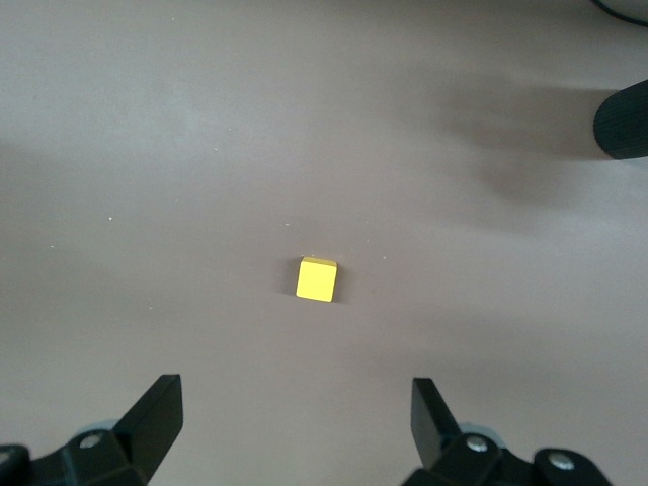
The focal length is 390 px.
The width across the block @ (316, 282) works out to 1.9 in.
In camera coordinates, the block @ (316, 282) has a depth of 21.1 in.
